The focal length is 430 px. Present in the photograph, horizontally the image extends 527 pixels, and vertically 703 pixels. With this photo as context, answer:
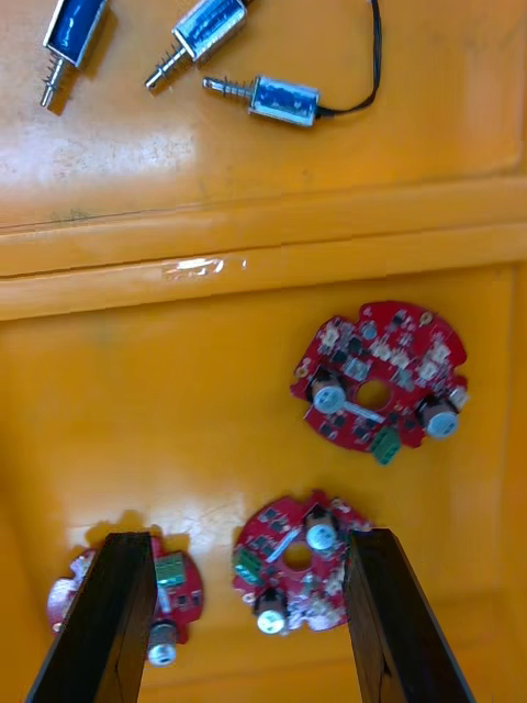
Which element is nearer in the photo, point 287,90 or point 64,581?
point 287,90

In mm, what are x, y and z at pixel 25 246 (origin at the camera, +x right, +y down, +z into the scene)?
(-81, -33, 152)

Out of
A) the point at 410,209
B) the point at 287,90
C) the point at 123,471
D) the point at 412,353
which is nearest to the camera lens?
the point at 410,209

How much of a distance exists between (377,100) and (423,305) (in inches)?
4.13

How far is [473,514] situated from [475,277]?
15.1 cm

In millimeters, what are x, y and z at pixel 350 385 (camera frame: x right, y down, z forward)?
(53, 24, 234)

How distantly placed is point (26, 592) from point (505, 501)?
0.993 ft

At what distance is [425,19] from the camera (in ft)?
0.647

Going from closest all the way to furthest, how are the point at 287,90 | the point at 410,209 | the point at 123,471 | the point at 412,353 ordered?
the point at 410,209, the point at 287,90, the point at 412,353, the point at 123,471

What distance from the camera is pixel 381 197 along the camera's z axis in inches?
6.09

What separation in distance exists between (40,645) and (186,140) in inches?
12.47

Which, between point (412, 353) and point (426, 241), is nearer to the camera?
point (426, 241)

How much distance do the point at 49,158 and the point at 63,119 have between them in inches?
0.75

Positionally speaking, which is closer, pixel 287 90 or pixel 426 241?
pixel 426 241

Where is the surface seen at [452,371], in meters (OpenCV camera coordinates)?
(0.107, 0.017, 0.230)

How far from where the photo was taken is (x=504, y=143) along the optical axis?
21.3 cm

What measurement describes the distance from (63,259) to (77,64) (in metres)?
0.096

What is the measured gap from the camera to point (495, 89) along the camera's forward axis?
207 mm

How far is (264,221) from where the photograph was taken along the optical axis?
0.155 m

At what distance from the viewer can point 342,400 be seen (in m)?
0.218

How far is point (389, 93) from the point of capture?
0.672ft

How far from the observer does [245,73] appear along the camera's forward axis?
0.199m

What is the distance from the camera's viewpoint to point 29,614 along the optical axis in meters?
0.265
